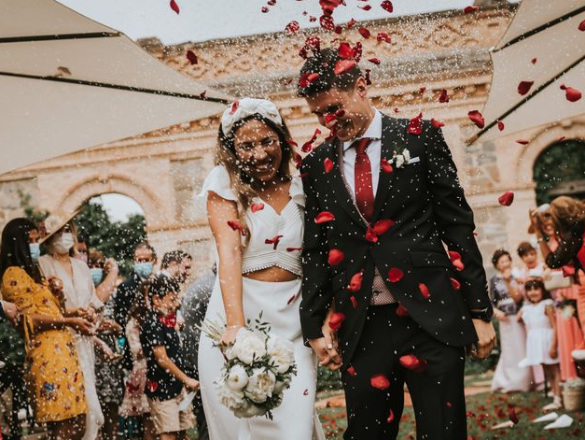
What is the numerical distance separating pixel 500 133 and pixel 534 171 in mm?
9366

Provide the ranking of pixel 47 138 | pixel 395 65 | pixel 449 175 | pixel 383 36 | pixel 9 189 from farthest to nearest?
pixel 9 189 → pixel 395 65 → pixel 47 138 → pixel 383 36 → pixel 449 175

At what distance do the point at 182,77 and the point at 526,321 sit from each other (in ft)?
18.5

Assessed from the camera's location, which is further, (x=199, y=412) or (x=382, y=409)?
(x=199, y=412)

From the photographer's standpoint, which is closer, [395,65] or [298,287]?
[298,287]

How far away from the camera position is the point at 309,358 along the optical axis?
3.47 m

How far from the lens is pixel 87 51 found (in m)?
5.17

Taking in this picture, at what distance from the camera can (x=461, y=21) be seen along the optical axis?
1453 cm

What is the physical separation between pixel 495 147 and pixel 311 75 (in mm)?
12550

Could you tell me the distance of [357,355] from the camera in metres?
3.19

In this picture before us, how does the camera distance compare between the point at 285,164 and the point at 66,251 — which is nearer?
the point at 285,164

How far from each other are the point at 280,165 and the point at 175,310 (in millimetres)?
2942

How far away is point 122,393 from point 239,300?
4029 millimetres

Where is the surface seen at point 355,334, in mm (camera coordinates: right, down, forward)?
(251, 454, 3155)

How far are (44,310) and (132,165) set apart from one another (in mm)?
9835

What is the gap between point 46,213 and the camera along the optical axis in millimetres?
14782

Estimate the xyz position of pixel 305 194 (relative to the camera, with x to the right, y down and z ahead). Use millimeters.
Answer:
(58, -111, 3514)

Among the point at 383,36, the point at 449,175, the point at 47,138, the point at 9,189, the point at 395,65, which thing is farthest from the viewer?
the point at 9,189

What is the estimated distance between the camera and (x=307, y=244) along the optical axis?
3.36 metres

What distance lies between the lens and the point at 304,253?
3.40 meters

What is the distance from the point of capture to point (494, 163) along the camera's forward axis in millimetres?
15159

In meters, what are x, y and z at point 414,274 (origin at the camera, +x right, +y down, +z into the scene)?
(0.48, 0.21, 3.12)

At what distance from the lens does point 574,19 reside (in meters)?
5.44
